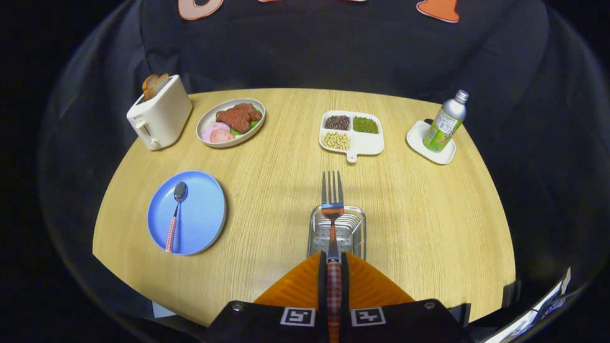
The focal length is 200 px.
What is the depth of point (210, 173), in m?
0.41
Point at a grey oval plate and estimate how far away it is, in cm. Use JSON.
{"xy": [208, 126], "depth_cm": 48.3}
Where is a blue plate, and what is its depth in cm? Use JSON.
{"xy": [205, 213], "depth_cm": 34.2}
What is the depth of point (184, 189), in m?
0.36
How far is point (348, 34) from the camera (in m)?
0.51
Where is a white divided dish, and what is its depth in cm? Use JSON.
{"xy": [369, 145], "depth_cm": 46.9}
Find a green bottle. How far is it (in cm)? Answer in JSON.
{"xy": [445, 123], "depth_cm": 38.5}
